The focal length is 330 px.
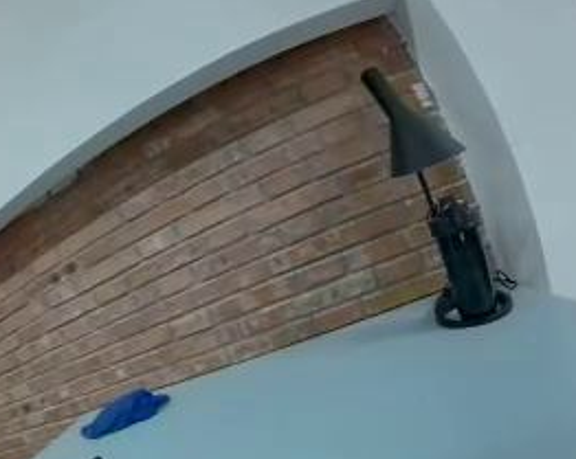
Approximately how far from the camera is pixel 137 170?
85.2cm

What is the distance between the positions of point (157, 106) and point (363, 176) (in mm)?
508

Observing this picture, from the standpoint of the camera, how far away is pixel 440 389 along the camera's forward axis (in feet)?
1.317

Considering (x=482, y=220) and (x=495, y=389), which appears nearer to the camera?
(x=495, y=389)

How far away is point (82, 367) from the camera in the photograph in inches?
32.13

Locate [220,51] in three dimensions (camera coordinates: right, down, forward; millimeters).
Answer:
(-126, -395, 732)

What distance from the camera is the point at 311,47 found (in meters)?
0.871

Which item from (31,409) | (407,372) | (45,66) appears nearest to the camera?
(407,372)

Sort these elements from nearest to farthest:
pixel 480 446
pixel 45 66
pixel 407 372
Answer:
pixel 480 446 → pixel 407 372 → pixel 45 66

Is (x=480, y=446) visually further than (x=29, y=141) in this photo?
No

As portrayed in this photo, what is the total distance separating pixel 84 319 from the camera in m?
0.826

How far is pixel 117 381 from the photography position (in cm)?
81.4

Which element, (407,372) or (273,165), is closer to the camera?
(407,372)

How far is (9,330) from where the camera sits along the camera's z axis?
0.821 meters

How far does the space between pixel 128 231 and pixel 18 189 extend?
0.318 m

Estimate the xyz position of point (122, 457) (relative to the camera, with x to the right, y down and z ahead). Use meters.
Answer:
(-0.283, 0.400, 0.444)

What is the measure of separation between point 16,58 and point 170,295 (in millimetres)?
796

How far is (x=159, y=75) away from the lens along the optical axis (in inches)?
28.61

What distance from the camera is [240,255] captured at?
839mm

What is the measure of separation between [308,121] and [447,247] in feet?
1.464

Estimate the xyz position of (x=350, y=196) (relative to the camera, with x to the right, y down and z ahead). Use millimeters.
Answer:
(149, -80, 849)

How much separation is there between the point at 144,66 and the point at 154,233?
0.408 m

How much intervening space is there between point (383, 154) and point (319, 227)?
23.3 centimetres
